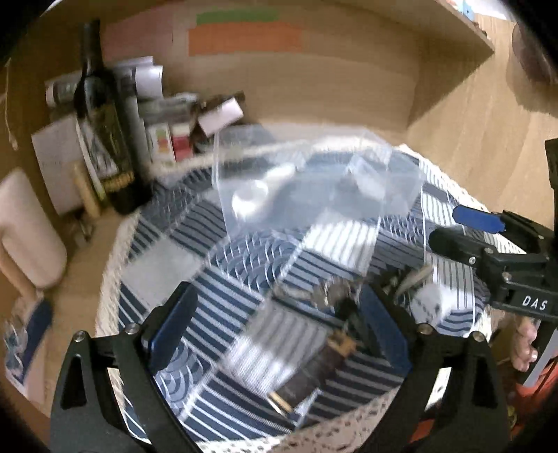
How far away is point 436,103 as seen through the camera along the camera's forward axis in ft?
1.082

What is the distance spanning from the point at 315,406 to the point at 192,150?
36.1 cm

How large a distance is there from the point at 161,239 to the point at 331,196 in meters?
0.196

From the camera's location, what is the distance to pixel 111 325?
0.456ft

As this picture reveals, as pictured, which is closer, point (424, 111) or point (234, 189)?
point (234, 189)

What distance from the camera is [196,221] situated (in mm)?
243

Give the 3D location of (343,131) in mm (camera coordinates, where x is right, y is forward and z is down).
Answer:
(111, 331, -160)

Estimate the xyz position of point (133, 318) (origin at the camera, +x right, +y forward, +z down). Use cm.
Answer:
(-13.0, 14.5, 8.4)

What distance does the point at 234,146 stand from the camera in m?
0.317

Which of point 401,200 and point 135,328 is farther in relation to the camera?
point 401,200

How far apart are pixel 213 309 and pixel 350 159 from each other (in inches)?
13.88

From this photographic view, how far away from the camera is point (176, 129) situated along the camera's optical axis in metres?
0.272

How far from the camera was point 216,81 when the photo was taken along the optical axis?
319mm

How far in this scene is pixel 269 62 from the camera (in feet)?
1.031

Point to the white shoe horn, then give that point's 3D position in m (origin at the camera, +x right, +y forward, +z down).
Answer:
(260, 193), at (-0.017, 0.196, -0.029)

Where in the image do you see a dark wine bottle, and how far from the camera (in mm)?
[105,139], 177 mm

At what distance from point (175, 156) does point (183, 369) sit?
0.969 feet

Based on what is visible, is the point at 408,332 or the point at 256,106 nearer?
the point at 408,332

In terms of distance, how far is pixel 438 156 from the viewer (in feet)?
1.231

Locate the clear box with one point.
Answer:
(314, 181)
